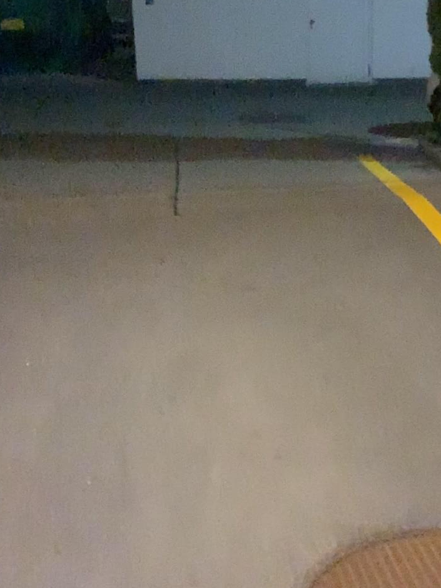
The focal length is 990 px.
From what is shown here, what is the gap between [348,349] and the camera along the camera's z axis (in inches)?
157

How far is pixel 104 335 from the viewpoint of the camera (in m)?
4.22

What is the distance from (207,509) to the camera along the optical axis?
2890 millimetres

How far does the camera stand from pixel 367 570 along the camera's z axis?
256 centimetres

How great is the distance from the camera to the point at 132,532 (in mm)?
2794

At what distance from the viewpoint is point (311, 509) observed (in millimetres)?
2865

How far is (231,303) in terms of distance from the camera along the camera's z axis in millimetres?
4539

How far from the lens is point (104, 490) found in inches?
119
